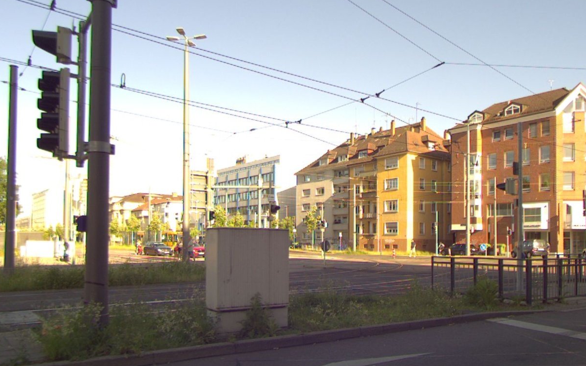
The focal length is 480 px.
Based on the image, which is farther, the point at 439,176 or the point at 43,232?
the point at 439,176

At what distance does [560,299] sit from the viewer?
32.6 ft

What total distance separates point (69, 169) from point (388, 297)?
33.4 m

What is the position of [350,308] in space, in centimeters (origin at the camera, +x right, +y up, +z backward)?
(100, -211, -819)

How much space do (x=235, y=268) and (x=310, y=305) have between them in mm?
2440

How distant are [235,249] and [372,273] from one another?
11.6 m

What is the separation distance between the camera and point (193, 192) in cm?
3334

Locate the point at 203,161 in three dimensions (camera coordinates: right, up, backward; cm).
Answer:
(-632, 139, -3408)

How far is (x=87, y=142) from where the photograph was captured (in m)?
5.85

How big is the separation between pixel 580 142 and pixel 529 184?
23.1 feet

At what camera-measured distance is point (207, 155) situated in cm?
3425

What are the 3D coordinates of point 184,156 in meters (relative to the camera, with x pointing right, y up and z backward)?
(-7.03, 1.57, -31.17)

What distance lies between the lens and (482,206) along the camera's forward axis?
64775 mm

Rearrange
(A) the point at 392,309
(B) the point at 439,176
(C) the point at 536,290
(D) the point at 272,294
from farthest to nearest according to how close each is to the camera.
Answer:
(B) the point at 439,176
(C) the point at 536,290
(A) the point at 392,309
(D) the point at 272,294

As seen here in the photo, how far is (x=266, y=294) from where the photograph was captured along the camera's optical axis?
665 cm

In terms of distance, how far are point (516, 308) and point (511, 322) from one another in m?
1.50

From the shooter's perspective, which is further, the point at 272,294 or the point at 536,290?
the point at 536,290

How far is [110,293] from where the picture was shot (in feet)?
22.3

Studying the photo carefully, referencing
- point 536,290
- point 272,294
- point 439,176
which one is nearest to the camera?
point 272,294

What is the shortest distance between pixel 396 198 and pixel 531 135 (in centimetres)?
2078

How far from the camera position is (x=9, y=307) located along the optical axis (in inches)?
323

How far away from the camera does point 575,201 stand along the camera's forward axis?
56.9m

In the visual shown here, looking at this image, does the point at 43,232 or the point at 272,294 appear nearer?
the point at 272,294
